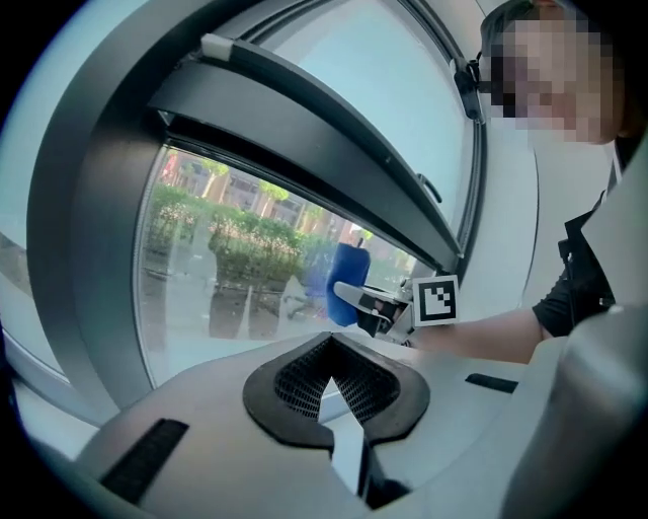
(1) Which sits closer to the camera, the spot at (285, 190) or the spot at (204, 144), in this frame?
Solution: Comparing the spot at (285, 190) with the spot at (204, 144), the nearer to the camera is the spot at (204, 144).
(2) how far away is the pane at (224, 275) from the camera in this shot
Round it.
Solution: The range from the camera to the pane at (224, 275) is 22cm.
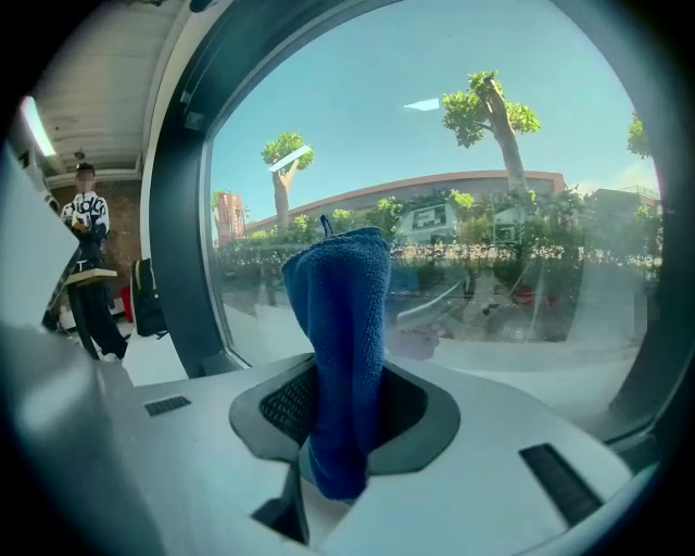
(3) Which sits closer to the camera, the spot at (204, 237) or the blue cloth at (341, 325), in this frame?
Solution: Comparing the spot at (204, 237) with the blue cloth at (341, 325), the nearer to the camera is the blue cloth at (341, 325).
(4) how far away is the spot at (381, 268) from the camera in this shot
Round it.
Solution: The range from the camera to the spot at (381, 268) is 8cm.
